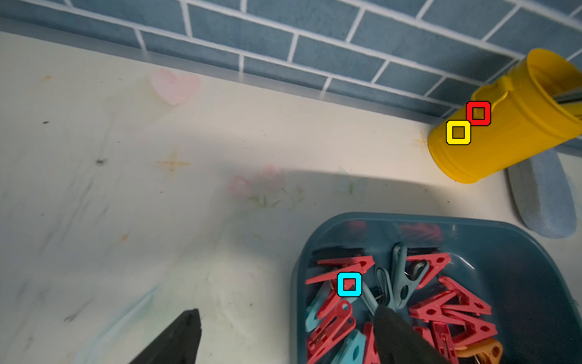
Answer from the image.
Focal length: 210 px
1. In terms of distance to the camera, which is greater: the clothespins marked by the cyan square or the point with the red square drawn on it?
the point with the red square drawn on it
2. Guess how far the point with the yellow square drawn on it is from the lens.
26.1 centimeters
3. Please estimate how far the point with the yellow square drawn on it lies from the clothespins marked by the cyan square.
22.2 centimeters
